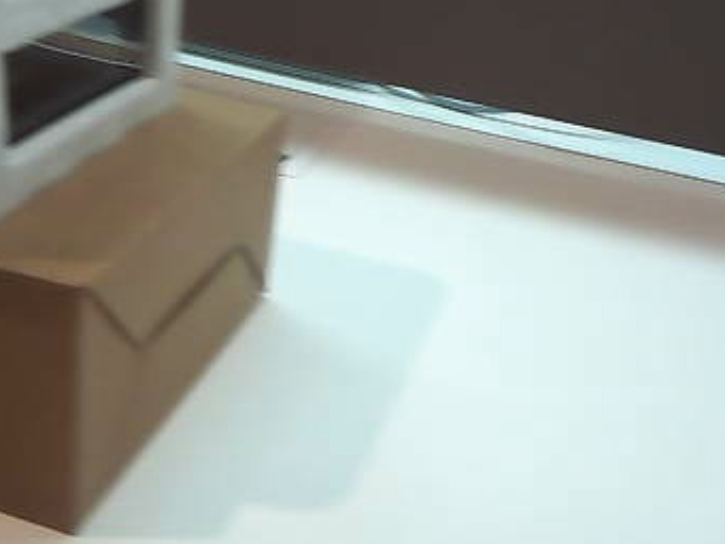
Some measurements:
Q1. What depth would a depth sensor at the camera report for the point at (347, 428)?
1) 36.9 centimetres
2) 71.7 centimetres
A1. 1) 36.9 centimetres

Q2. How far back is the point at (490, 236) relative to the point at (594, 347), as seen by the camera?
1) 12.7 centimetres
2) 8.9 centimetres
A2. 2) 8.9 centimetres

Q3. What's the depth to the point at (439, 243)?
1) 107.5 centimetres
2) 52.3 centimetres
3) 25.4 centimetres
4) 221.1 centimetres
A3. 2) 52.3 centimetres

